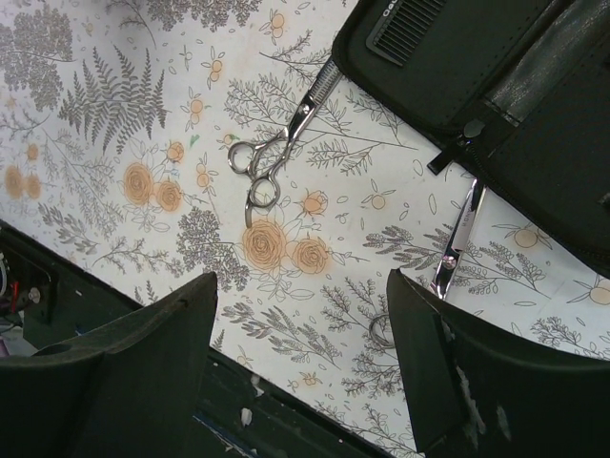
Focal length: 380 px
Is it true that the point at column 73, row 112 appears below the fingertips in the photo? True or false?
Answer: false
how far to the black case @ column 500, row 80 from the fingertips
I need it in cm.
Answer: 15.8 centimeters
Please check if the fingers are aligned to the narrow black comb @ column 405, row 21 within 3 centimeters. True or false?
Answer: false
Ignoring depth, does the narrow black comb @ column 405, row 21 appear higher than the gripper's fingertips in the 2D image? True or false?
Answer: true
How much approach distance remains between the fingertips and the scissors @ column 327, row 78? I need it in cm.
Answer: 16.3 centimeters
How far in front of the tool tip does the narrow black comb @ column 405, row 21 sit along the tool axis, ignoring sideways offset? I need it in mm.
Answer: 155 millimeters
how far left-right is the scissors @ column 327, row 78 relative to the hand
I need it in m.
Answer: right: 0.016 meters
